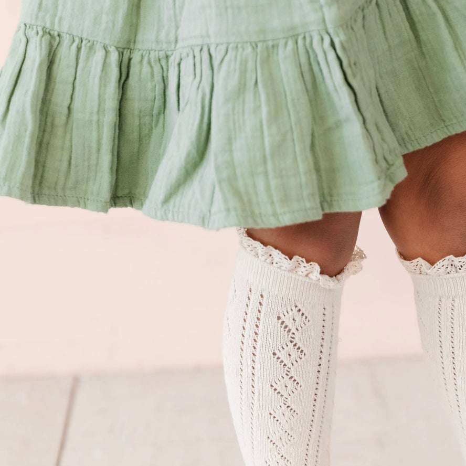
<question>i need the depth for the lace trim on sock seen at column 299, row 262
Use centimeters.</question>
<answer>88</answer>
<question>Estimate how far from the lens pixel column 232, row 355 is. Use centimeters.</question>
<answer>91</answer>
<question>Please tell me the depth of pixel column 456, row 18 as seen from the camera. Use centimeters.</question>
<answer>82</answer>
